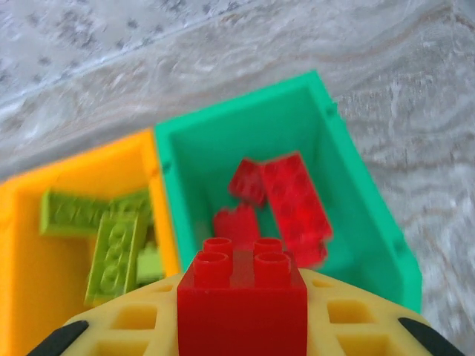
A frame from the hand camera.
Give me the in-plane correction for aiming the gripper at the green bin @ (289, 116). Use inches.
Right: 1.5 inches, up: 0.8 inches.
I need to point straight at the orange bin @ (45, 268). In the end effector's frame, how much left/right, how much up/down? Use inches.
Left: 5.6 inches, down: 3.1 inches.
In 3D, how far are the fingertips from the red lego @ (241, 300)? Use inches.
1.4 inches.
